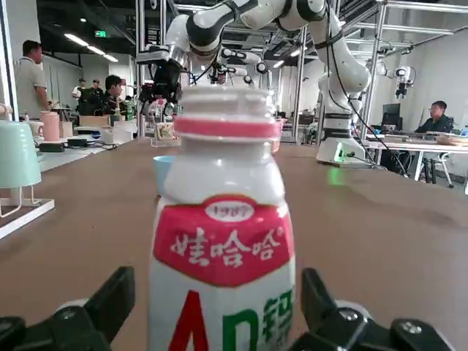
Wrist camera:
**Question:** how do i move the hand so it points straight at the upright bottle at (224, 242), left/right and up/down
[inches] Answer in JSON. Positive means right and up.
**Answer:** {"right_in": 0.2, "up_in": 1.5}

